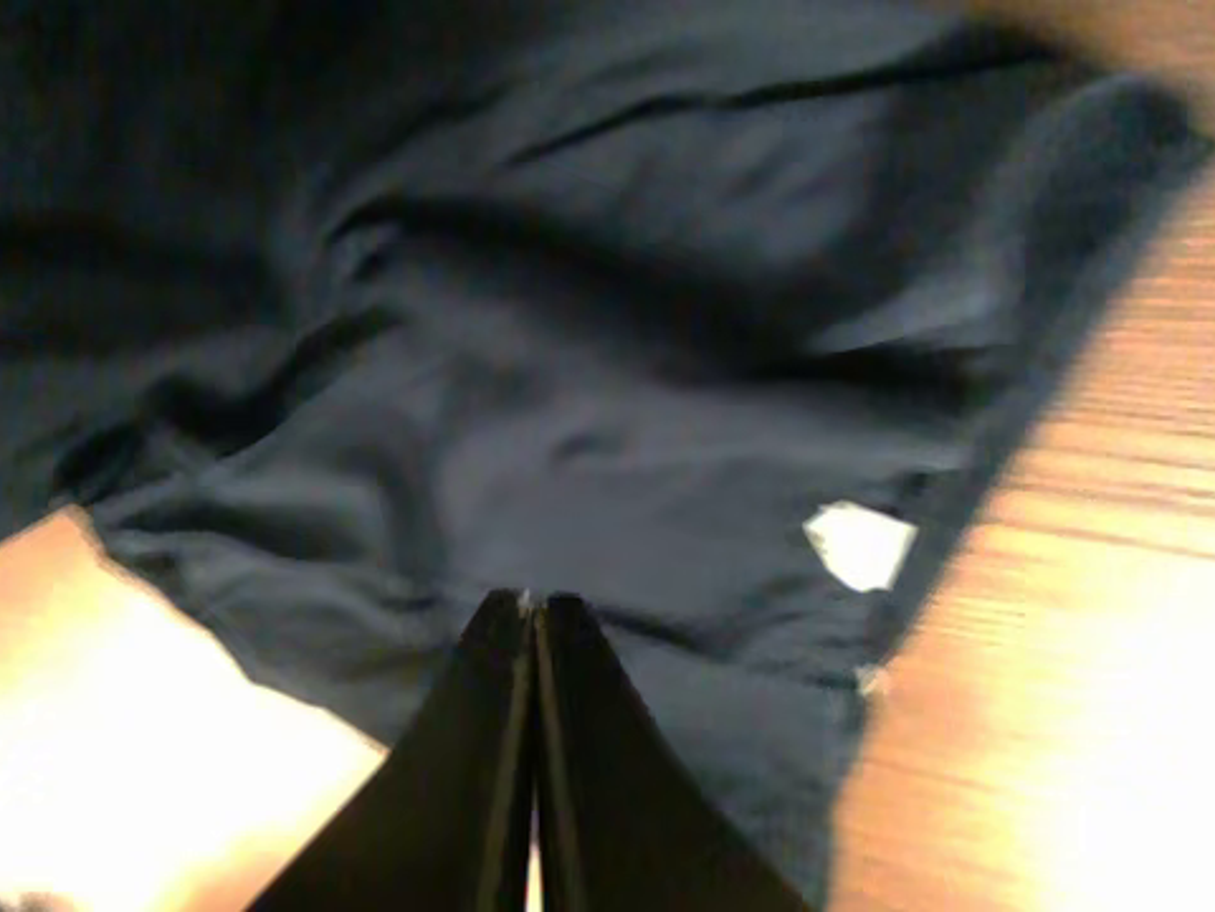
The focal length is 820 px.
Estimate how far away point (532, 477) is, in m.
0.26
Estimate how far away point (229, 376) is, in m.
0.30
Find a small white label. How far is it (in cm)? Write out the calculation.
Pixel: (856, 535)
Edge pixels: (803, 525), (900, 564)
Apparent span = sqrt((900 - 803)**2 + (564 - 525)**2) = 105 px
Real span ~ 2.6 cm
Distance = focal length * real span / apparent span = 820 * 2.6 / 105 = 20.3 cm
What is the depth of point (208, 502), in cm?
32.1
